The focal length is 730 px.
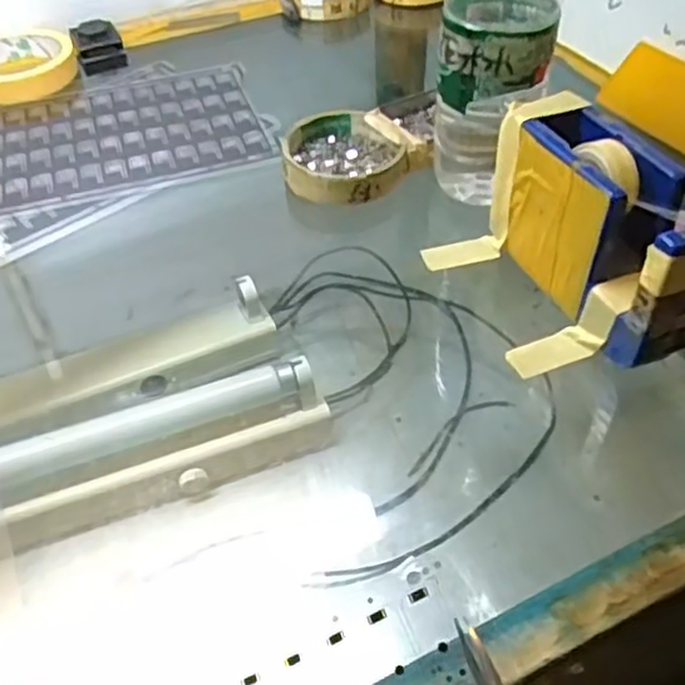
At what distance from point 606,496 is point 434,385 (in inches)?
6.00

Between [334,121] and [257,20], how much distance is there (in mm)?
269

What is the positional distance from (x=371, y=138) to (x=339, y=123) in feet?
0.084

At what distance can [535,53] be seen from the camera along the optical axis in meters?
0.391

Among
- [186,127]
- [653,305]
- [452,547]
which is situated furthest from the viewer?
[186,127]

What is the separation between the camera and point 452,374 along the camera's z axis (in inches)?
23.35

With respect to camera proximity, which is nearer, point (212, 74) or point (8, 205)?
point (8, 205)

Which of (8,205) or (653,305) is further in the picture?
(8,205)

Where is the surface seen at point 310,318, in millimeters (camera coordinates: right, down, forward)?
(-28, -21, 637)

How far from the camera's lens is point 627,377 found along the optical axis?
0.575m

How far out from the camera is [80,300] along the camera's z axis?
642 millimetres

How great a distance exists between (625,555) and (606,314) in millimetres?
114

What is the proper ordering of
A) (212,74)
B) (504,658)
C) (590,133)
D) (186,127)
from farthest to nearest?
(212,74) → (186,127) → (590,133) → (504,658)

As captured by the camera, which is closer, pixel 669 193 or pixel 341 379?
pixel 669 193

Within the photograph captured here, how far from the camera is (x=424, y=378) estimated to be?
592 mm

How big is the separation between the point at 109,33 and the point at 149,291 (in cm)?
23.5

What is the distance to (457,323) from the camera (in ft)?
2.059

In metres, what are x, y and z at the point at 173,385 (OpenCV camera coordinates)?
(-0.134, 0.034, 0.576)

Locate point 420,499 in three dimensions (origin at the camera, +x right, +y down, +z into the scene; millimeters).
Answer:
(55, 110, 511)

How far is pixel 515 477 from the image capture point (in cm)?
51.9

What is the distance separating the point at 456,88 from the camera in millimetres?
412

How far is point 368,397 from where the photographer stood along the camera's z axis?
1.895ft

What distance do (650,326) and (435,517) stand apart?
0.740 feet
